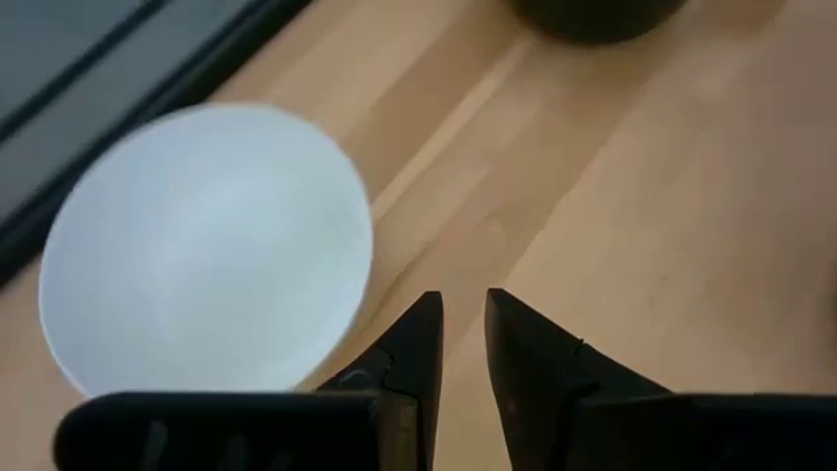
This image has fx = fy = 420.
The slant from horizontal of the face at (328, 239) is 11°.
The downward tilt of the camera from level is 70°.
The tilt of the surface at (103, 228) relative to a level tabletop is 68°.
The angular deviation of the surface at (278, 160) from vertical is 18°.
